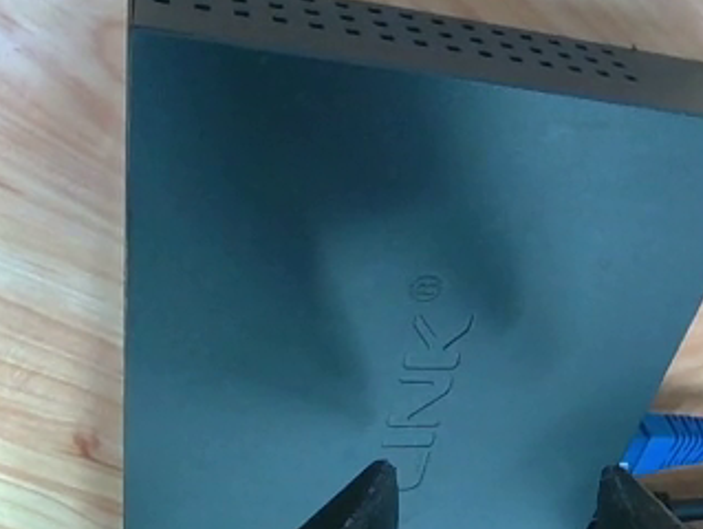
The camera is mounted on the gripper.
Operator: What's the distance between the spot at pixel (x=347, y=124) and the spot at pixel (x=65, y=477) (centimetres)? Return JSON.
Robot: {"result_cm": 10.8}
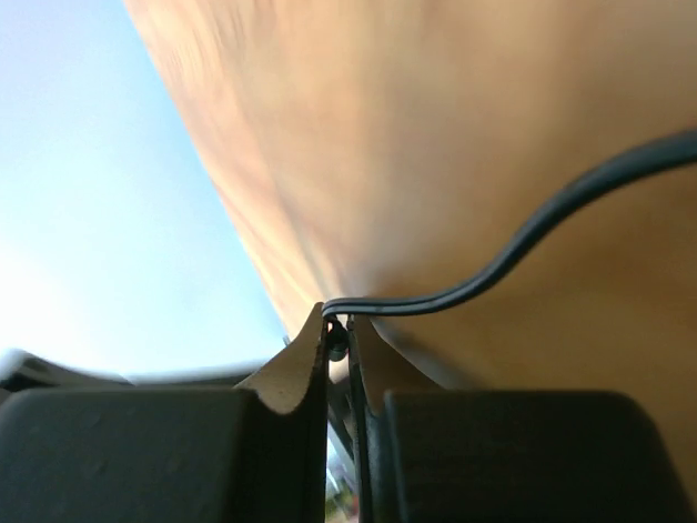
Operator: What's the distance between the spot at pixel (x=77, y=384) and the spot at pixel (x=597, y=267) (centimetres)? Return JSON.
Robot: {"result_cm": 18.4}
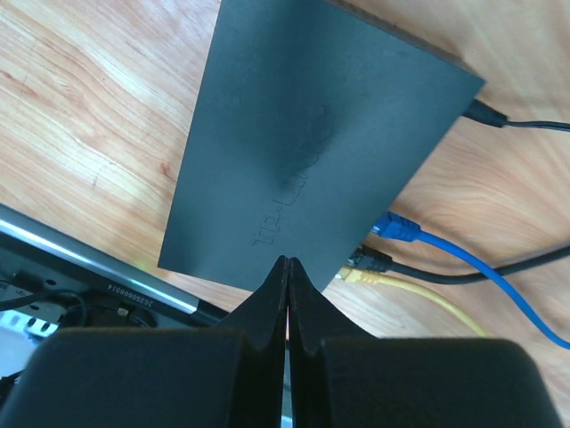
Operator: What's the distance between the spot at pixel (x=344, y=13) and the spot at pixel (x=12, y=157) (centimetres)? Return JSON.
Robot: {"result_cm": 18.2}
